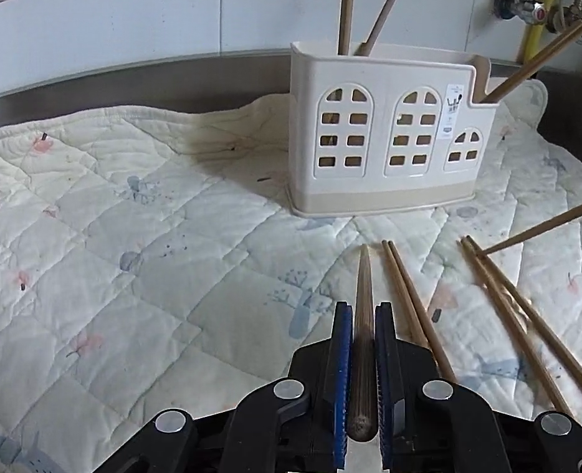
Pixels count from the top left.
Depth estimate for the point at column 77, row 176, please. The depth is 38.3 cm.
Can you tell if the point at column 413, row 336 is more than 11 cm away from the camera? Yes
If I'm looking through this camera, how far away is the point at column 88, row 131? The point at column 88, row 131 sits about 36.8 cm away.
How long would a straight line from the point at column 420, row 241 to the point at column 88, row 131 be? They're about 35.9 cm apart.
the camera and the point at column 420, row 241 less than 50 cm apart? Yes
